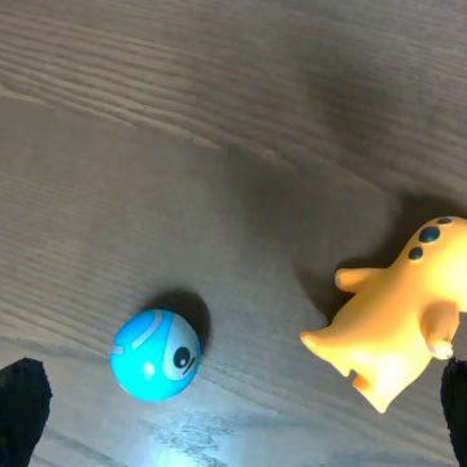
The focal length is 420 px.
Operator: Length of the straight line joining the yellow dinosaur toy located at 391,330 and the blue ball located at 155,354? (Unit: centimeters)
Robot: Approx. 14.6 cm.
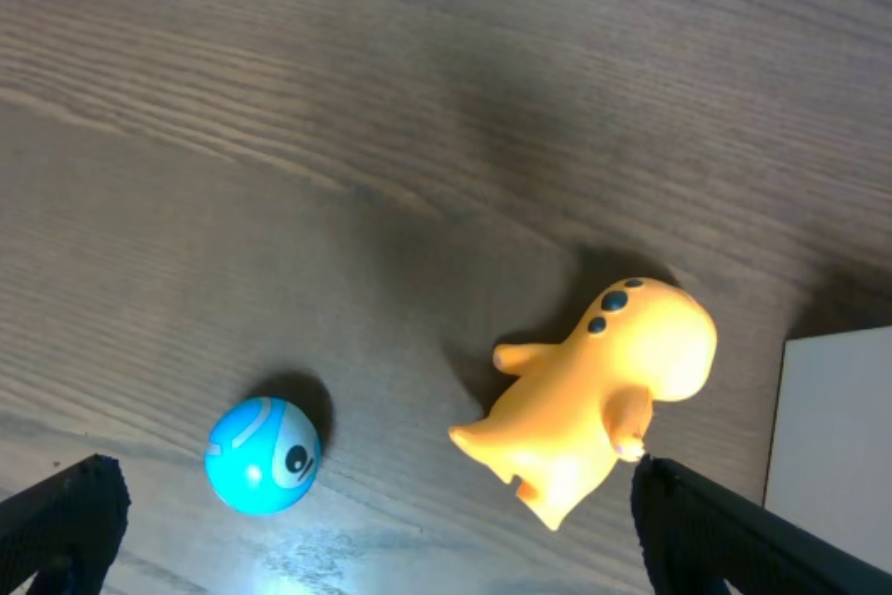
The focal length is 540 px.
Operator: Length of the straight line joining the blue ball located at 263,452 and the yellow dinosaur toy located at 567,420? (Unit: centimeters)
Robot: Approx. 14.6 cm.
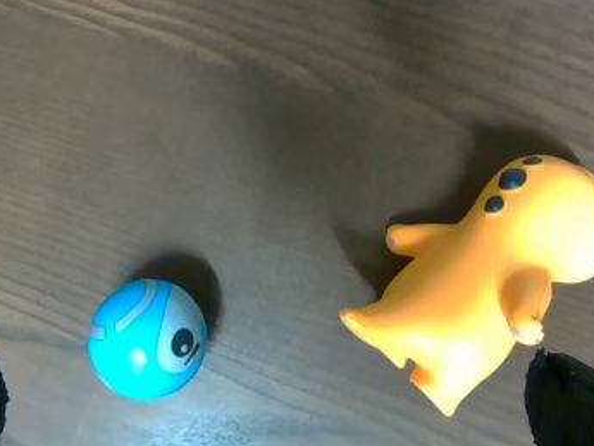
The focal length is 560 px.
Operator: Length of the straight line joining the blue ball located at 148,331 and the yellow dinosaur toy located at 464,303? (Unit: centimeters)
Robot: Approx. 14.6 cm.
